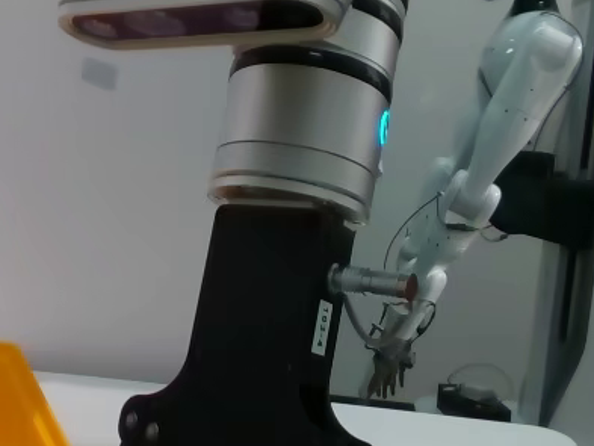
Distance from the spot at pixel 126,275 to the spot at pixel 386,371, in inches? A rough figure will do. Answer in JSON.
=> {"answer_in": 50}
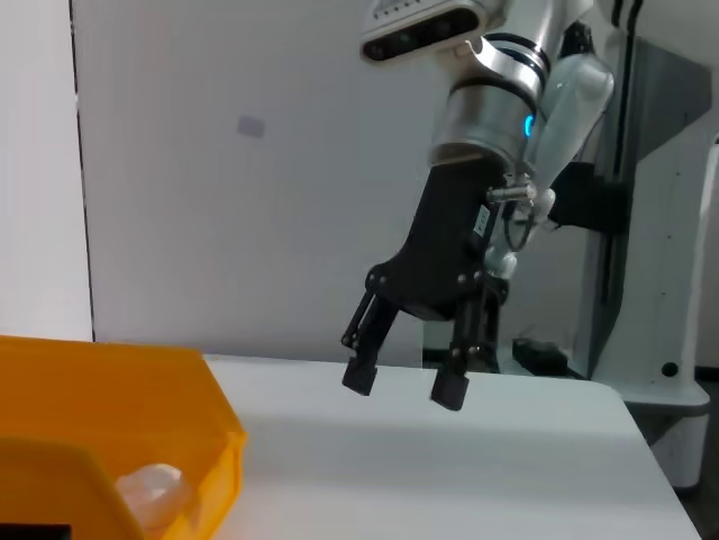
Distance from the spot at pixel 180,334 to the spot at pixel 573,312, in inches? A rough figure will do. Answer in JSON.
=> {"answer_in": 64}
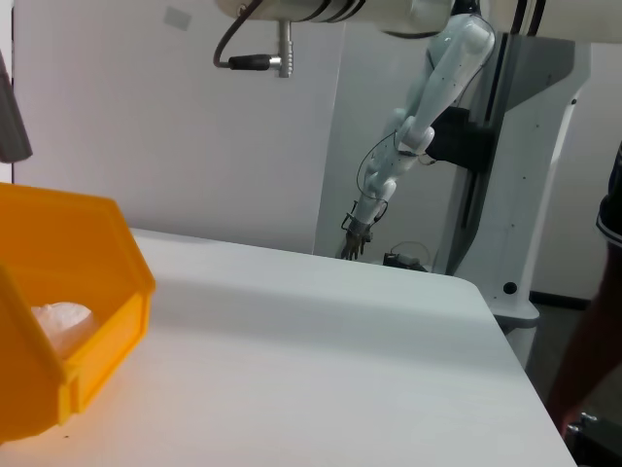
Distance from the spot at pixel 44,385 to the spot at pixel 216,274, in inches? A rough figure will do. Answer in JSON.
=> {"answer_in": 13}
